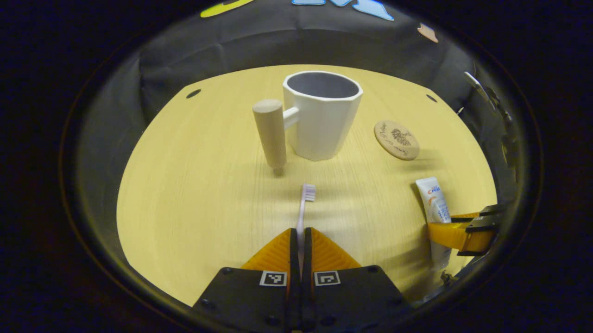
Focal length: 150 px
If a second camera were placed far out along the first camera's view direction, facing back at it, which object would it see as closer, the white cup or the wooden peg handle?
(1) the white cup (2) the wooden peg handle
1
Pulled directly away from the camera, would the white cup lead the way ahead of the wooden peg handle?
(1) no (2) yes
2
